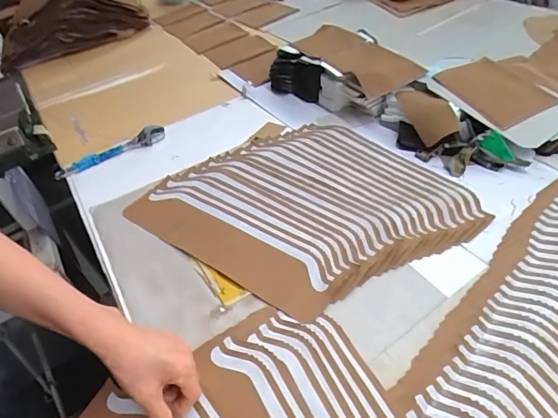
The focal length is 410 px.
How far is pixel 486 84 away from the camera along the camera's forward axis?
2.899 ft

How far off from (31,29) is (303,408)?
60.90 inches

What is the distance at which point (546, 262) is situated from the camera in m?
0.559

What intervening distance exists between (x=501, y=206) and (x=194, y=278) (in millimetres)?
483

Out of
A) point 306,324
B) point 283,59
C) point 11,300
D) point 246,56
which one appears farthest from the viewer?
point 246,56

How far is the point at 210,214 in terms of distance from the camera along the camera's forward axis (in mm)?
706

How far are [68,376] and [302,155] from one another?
999 millimetres

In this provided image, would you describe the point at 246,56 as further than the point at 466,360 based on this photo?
Yes

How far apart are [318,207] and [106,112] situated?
100.5 centimetres

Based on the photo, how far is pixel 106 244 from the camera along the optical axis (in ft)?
2.227

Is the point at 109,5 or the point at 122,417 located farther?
the point at 109,5

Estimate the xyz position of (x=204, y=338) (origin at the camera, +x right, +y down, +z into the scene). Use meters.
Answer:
(-0.094, 0.164, 0.521)

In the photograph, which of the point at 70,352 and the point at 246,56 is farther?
the point at 246,56

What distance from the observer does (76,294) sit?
40.6 centimetres

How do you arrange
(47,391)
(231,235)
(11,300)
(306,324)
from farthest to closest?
(47,391), (231,235), (306,324), (11,300)

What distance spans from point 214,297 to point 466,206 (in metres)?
0.413

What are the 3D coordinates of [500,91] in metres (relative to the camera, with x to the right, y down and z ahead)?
(0.482, -0.255, 0.893)

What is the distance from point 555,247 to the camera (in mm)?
576

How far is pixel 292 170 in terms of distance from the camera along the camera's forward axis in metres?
0.767

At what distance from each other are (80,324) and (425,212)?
50.1 centimetres

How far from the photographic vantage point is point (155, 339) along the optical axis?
1.414 ft

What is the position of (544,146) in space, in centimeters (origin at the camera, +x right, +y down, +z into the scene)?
(46.0, -10.9, 71.2)

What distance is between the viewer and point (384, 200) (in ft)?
2.248
